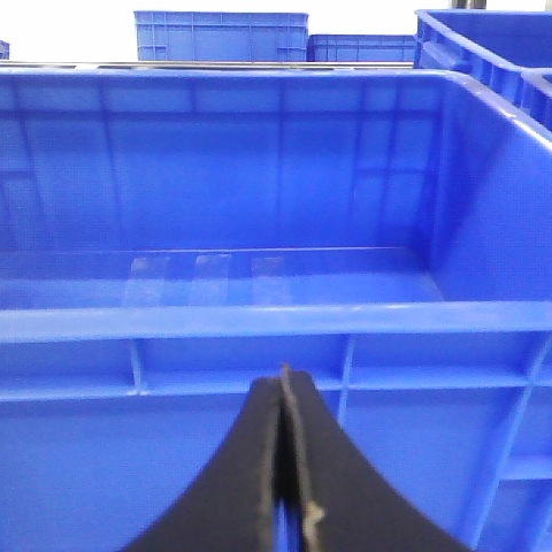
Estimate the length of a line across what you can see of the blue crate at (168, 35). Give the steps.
Real size ~ 42.4 cm
Opposite edges: (137, 35), (307, 37)
Size in the image = sqrt((307 - 137)**2 + (37 - 35)**2) = 170 px
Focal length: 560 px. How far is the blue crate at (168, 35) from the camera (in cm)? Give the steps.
Depth = focal length * real size / size in the image = 560 * 42.4 / 170 = 139.7 cm
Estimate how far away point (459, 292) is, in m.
0.43
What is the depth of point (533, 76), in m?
0.45
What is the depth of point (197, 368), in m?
0.19
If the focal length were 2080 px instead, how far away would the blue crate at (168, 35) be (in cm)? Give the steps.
Depth = focal length * real size / size in the image = 2080 * 42.4 / 170 = 518.8 cm
